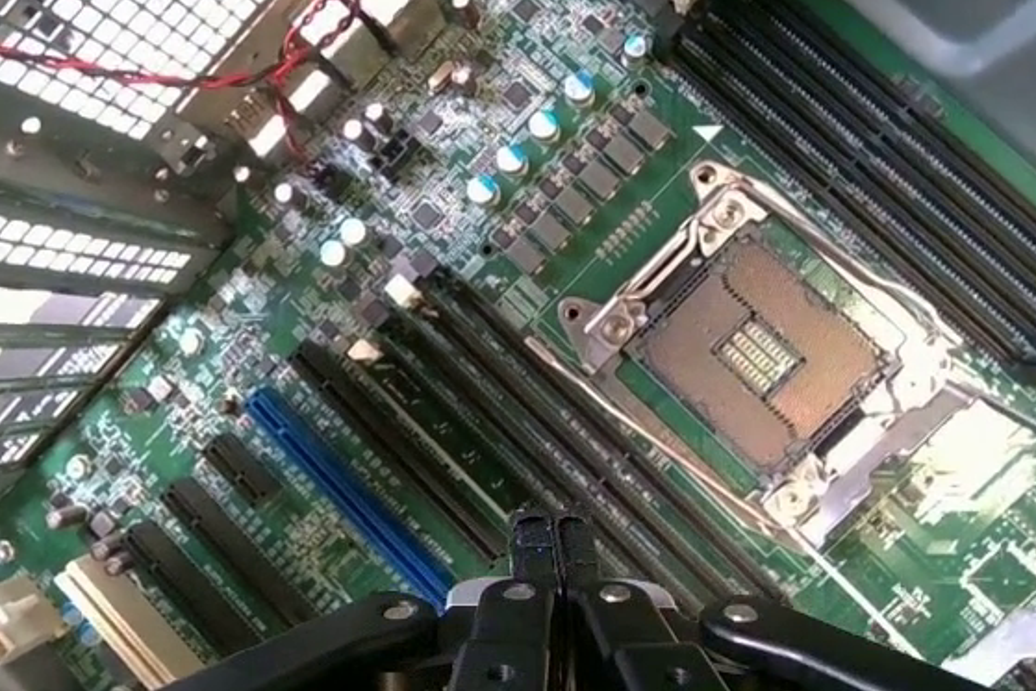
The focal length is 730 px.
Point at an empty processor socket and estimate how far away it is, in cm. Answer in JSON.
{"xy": [757, 345], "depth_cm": 21.2}
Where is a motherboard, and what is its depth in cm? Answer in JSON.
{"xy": [516, 158], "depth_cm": 21.5}
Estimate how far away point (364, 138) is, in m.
0.222
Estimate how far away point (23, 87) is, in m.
0.159
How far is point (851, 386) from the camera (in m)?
0.206
